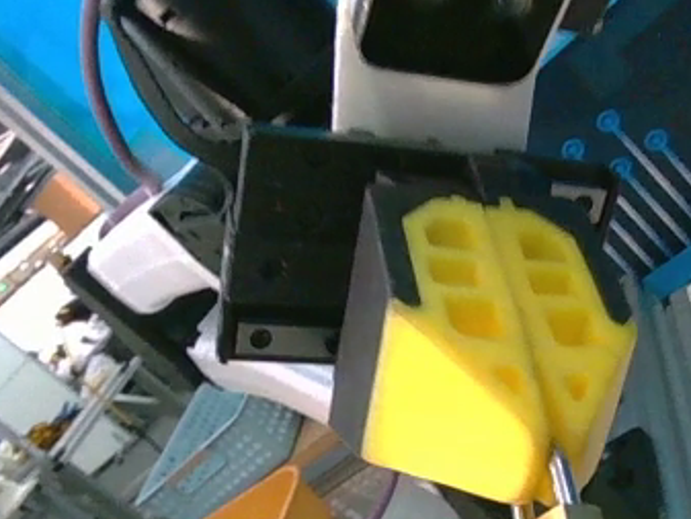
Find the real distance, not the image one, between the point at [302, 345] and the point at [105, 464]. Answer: 406.2cm
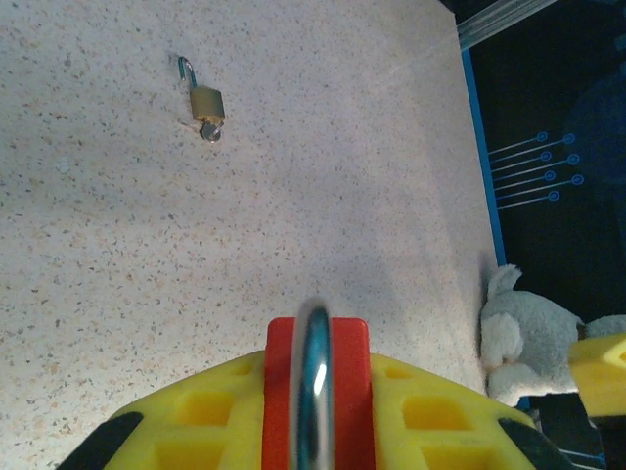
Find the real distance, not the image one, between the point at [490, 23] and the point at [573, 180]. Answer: 34.5cm
